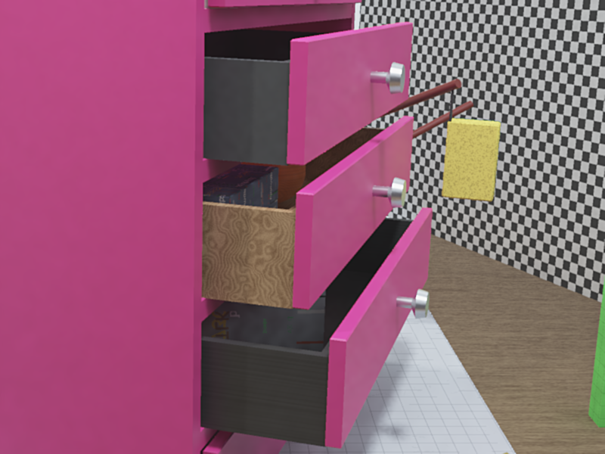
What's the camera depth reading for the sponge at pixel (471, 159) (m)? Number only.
1.131
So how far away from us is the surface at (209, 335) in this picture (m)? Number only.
0.834
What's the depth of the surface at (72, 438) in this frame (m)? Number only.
0.721
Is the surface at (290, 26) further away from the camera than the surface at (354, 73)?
Yes
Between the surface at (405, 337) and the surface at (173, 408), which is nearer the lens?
surface at (173, 408)
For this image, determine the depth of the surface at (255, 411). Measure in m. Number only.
0.703
